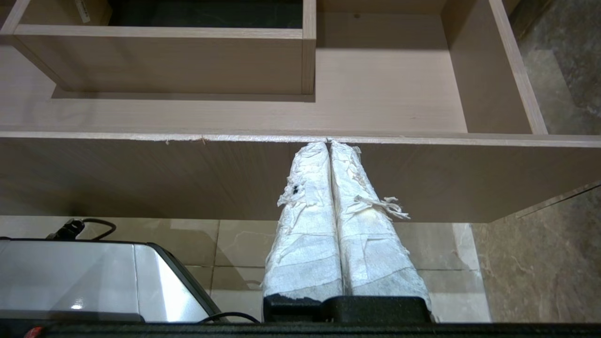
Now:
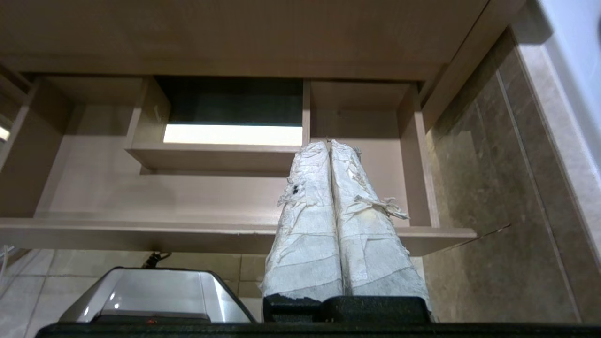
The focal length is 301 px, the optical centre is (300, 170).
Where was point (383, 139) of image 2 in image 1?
[423, 50]
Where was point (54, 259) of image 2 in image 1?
out of view
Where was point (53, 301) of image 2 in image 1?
out of view
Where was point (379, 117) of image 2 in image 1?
[414, 21]
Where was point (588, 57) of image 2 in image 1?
out of view
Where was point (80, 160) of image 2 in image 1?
out of view
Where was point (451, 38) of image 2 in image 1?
out of view
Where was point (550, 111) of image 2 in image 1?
out of view
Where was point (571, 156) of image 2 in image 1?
out of view
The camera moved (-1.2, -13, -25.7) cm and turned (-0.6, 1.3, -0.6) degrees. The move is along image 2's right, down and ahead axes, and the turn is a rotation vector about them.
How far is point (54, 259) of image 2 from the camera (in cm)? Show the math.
Match in image 1: out of view, so can't triangulate
Estimated depth: about 82.0 cm
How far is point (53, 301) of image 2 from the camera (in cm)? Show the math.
Match in image 1: out of view, so can't triangulate
Estimated depth: about 78.2 cm
